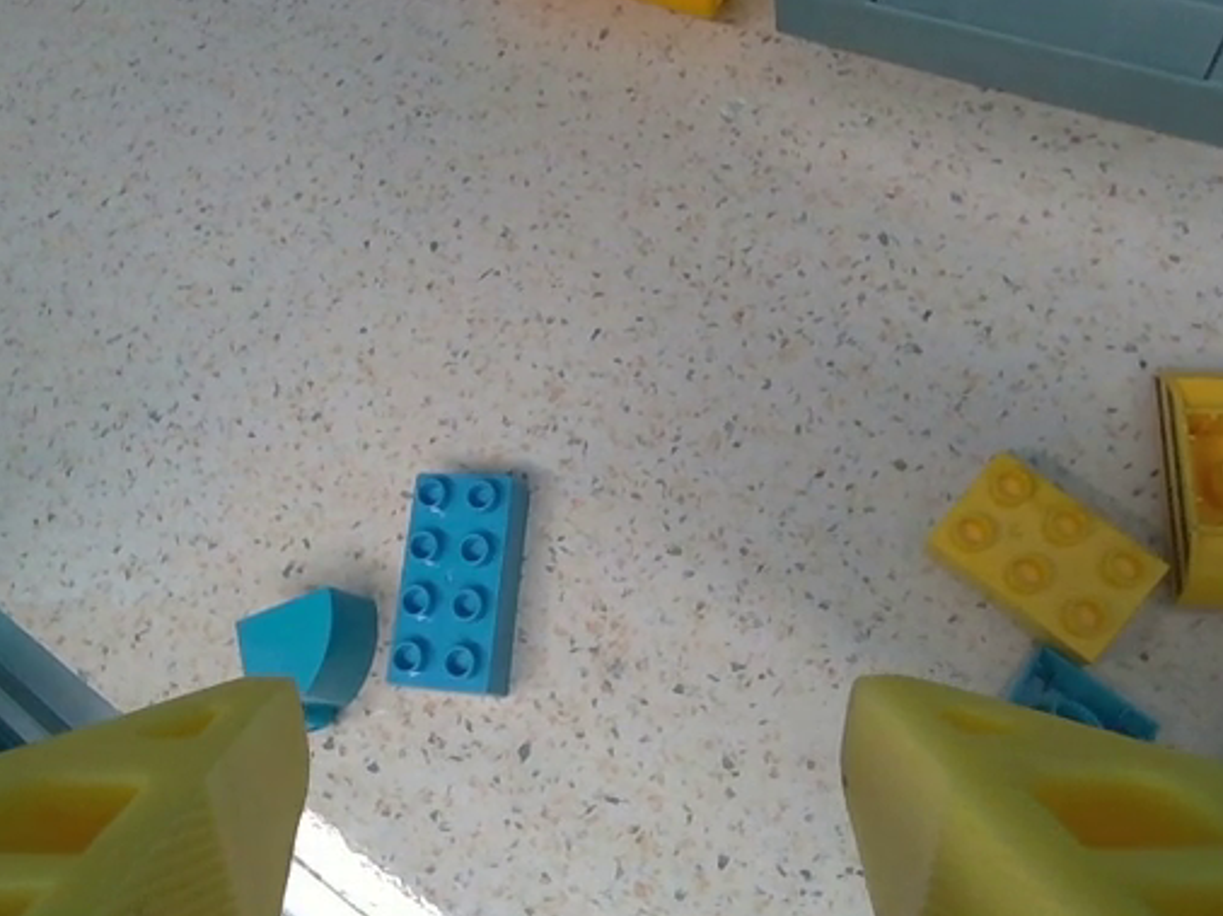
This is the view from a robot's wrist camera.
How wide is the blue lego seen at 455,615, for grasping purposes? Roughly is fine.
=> 3 centimetres.
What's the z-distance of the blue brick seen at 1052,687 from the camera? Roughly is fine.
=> 24 centimetres.
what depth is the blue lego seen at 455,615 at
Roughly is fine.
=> 27 centimetres.
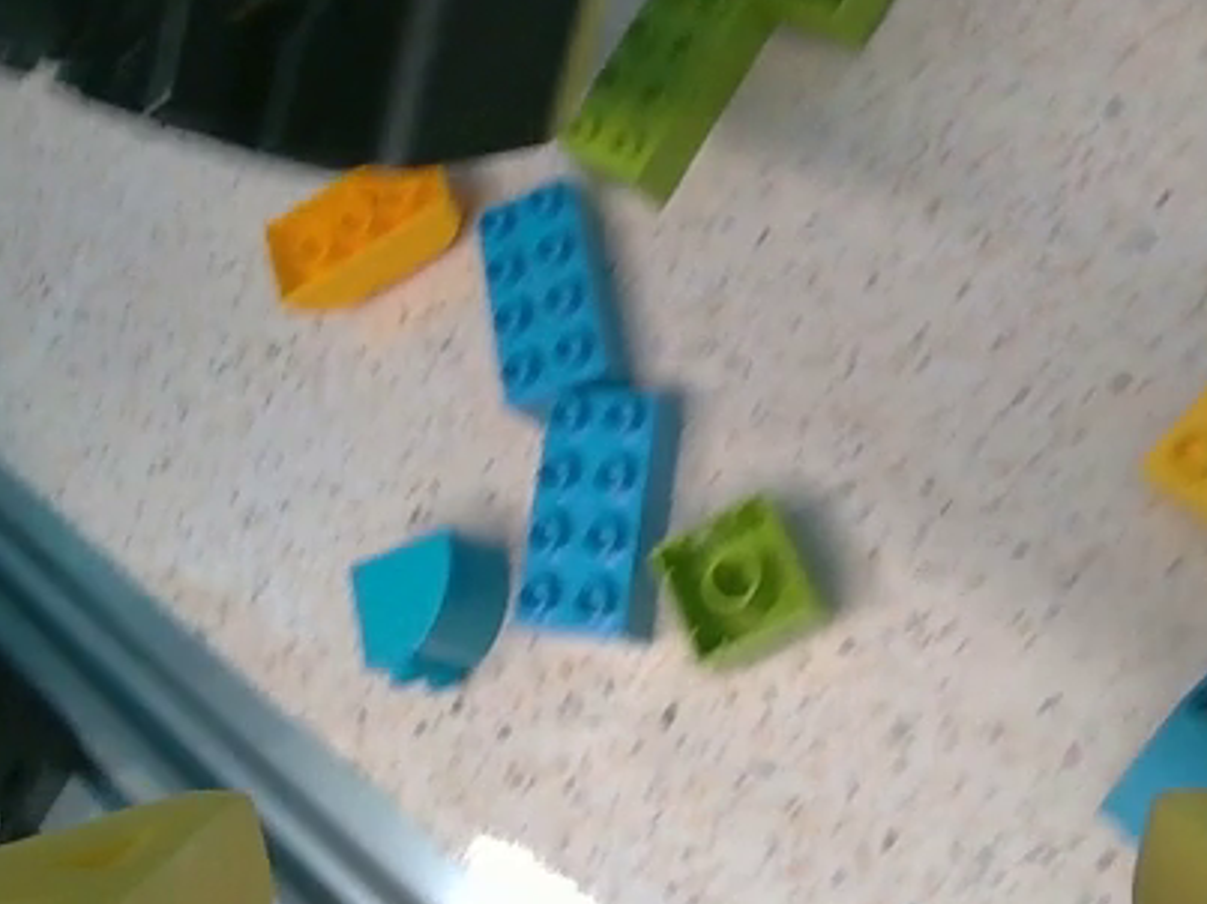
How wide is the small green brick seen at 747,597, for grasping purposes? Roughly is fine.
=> 3 centimetres.
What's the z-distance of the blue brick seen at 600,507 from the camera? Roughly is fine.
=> 30 centimetres.
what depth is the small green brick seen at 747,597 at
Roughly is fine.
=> 27 centimetres.
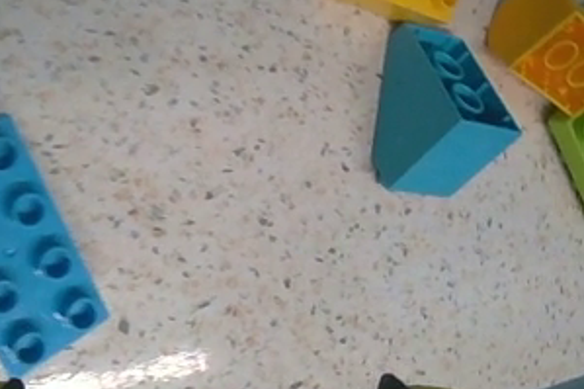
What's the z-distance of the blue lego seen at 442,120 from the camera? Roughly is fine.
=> 25 centimetres.
